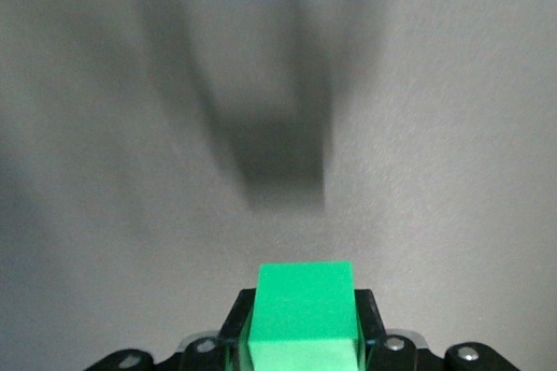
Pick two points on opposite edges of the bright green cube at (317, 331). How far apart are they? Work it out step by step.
Actual span ≈ 3.4 cm
Opposite edges: (249, 333), (357, 330)
Span in pixels = sqrt((357 - 249)^2 + (333 - 330)^2) = 108 px
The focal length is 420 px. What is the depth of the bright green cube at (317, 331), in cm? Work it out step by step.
Distance from the camera = focal length * actual span / span in pixels = 420 * 3.4 / 108 = 13.2 cm
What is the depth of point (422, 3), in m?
0.156
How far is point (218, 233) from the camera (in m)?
0.213
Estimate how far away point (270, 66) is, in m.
0.167
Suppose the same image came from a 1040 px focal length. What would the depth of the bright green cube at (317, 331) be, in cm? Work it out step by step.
Distance from the camera = focal length * actual span / span in pixels = 1040 * 3.4 / 108 = 32.7 cm
